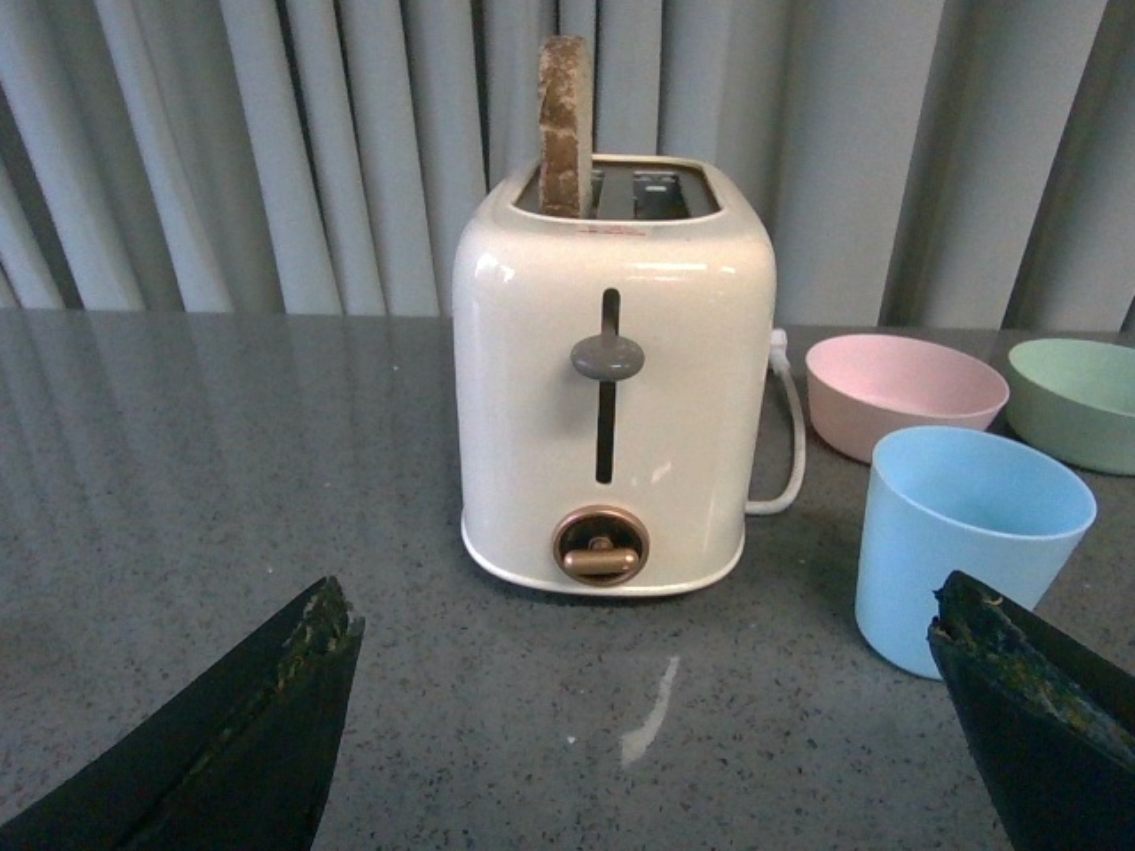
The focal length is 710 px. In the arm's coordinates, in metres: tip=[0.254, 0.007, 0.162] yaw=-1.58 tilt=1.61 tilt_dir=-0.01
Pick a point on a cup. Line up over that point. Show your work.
Cup: pixel (967, 500)
Where the gripper would land: below the image
Offset right in the image ~ 0.166 m
Offset up in the image ~ 0.173 m
Image right, in the arm's axes = (cos(yaw), sin(yaw)) = (cos(-1.58), sin(-1.58)) = (-0.009, -1.000)
Image up, in the arm's axes = (-sin(yaw), cos(yaw)) = (1.000, -0.009)
Move = offset right * image right + offset up * image up = 0.166 * (-0.009, -1.000) + 0.173 * (1.000, -0.009) = (0.172, -0.168) m
Goal = tip + move = (0.254, 0.007) + (0.172, -0.168) = (0.426, -0.161) m
Distance to move = sqrt(0.172**2 + (-0.168)**2) = 0.240 m
Lined up before the move (within 0.02 m)? 0.240 >= 0.02, so no
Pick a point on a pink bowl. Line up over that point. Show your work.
Pink bowl: pixel (876, 385)
Where the gripper would land: below the image
Offset right in the image ~ 0.212 m
Offset up in the image ~ 0.369 m
Image right, in the arm's axes = (cos(yaw), sin(yaw)) = (cos(-1.58), sin(-1.58)) = (-0.009, -1.000)
Image up, in the arm's axes = (-sin(yaw), cos(yaw)) = (1.000, -0.009)
Move = offset right * image right + offset up * image up = 0.212 * (-0.009, -1.000) + 0.369 * (1.000, -0.009) = (0.367, -0.215) m
Goal = tip + move = (0.254, 0.007) + (0.367, -0.215) = (0.621, -0.208) m
Distance to move = sqrt(0.367**2 + (-0.215)**2) = 0.425 m
Lined up before the move (within 0.02 m)? 0.425 >= 0.02, so no
